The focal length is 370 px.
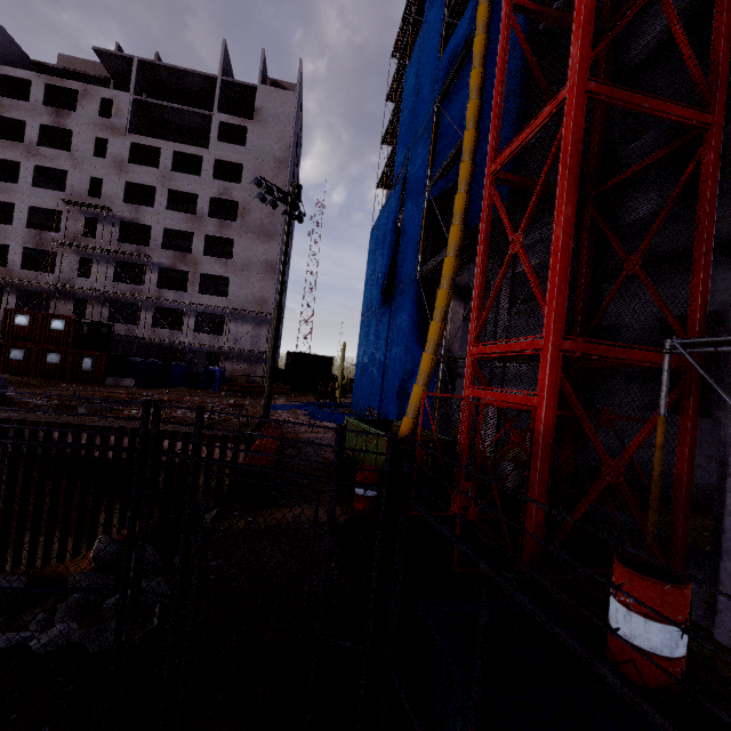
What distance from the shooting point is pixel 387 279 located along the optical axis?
821 inches

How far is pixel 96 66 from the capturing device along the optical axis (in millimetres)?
43250

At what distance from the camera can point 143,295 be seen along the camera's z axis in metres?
36.6

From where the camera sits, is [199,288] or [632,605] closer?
[632,605]

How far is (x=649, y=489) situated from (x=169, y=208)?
51.1m

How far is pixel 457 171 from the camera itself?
580 inches

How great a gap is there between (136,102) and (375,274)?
3279 centimetres

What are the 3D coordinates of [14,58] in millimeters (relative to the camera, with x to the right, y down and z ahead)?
(-35224, -30757, 36656)

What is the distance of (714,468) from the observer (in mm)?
9336

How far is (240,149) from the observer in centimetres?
3834

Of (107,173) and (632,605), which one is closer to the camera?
(632,605)

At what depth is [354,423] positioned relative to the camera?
11328mm

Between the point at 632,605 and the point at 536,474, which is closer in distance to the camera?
the point at 632,605

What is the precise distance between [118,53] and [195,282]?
78.3 ft

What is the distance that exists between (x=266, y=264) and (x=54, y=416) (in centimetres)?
2670

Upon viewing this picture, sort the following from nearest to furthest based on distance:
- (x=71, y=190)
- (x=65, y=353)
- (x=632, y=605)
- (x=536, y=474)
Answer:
(x=632, y=605) → (x=536, y=474) → (x=65, y=353) → (x=71, y=190)

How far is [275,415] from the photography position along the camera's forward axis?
905 inches

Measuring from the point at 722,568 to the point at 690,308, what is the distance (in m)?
4.00

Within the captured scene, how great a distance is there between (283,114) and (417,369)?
124ft

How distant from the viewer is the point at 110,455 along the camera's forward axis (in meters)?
14.5

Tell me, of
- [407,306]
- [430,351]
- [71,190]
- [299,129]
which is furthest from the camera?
[299,129]

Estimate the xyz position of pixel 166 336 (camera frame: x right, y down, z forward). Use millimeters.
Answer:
(-20160, -2946, 36969)

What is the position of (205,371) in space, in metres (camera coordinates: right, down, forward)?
(-15.11, 0.59, 34.41)
